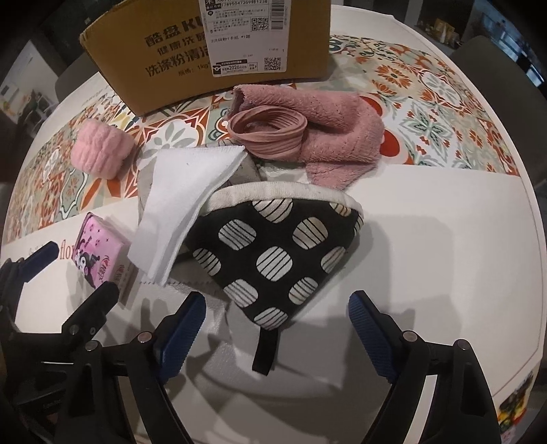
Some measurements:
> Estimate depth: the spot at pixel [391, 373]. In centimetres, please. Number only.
5.8
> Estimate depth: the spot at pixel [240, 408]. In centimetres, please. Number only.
11.4
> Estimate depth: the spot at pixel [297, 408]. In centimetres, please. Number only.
11.1
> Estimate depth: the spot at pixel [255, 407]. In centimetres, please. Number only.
11.4
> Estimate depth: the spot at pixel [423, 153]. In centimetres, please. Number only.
15.0
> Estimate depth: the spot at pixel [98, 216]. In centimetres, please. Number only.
15.4
